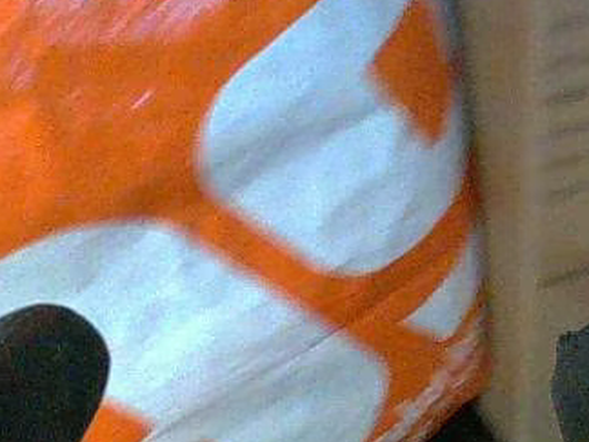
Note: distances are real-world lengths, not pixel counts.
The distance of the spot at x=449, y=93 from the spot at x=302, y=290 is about 103mm.
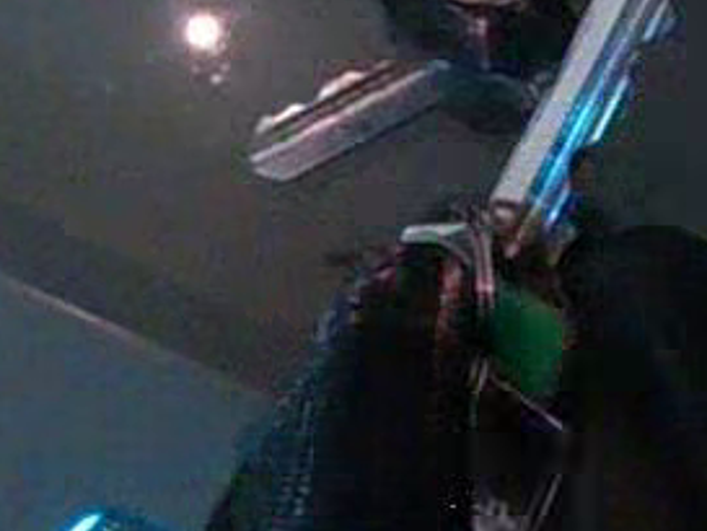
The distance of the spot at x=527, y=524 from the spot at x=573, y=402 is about 13mm.
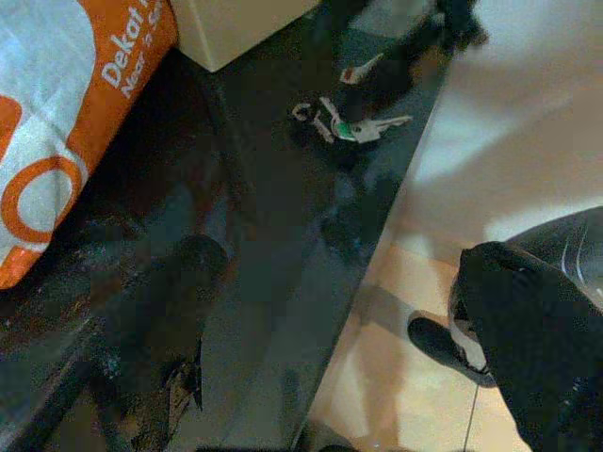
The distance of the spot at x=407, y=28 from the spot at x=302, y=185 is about 176mm.
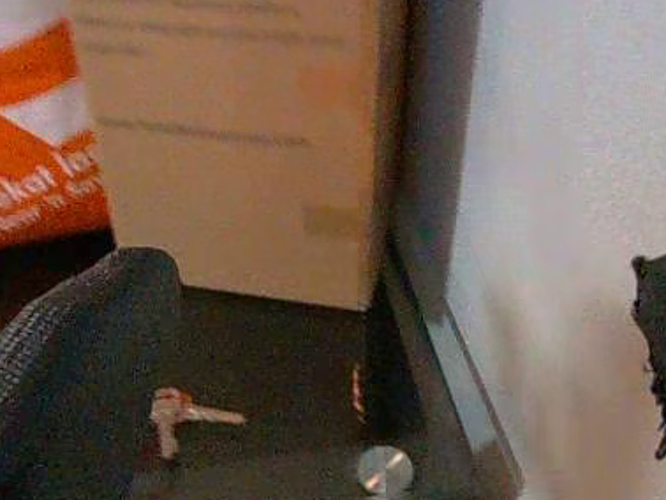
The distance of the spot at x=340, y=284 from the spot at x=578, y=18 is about 232mm.
